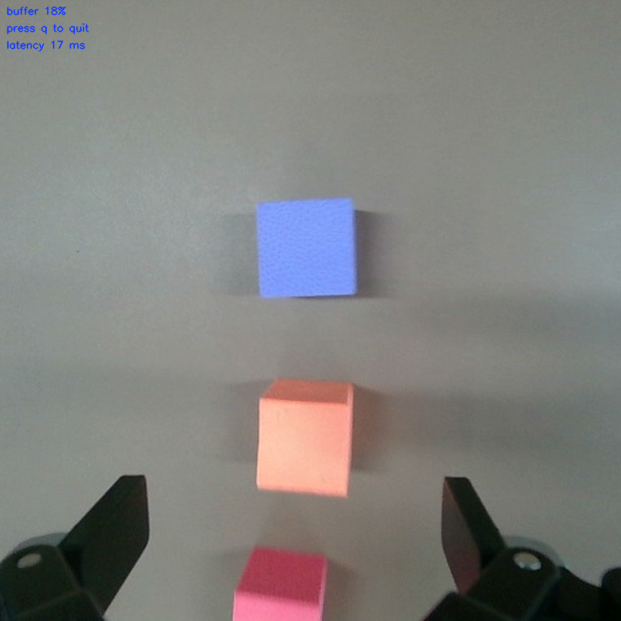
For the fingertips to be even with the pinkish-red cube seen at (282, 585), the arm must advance 18.8 cm.
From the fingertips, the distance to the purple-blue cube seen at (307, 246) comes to 18.6 cm.
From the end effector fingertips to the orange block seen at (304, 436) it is 16.7 cm.
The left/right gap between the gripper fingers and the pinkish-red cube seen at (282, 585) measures 2.2 cm to the left.
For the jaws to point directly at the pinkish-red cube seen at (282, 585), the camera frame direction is down.
